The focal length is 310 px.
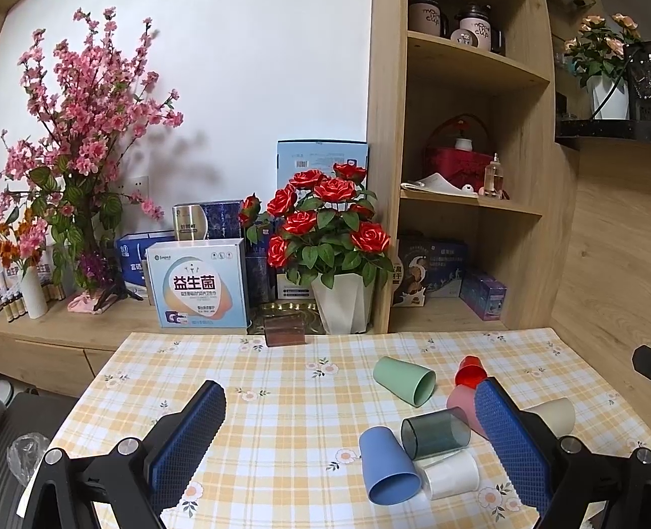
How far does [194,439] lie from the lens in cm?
8.1

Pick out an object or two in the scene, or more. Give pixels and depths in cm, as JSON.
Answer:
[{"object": "blue cup", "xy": [388, 466], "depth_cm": 31.3}]

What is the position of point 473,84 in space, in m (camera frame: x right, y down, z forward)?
(0.448, -0.579, 0.774)

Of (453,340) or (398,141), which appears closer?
(398,141)

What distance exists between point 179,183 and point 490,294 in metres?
1.092

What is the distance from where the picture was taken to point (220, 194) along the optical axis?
3.294 feet

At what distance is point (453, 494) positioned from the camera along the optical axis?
0.301 meters

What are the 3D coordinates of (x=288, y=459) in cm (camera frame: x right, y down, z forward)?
(-6.1, 28.9, 39.5)

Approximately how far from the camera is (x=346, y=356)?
2.180ft

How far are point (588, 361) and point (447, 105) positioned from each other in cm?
90.7

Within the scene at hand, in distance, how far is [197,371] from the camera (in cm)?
59.5

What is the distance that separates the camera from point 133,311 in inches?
35.66

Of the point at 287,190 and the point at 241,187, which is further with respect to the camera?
the point at 241,187

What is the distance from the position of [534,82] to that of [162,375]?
118.4cm

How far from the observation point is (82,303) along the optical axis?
0.902 meters

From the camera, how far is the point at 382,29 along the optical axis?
0.685 meters

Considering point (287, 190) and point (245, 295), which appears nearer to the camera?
point (287, 190)

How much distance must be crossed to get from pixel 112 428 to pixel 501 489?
653 millimetres
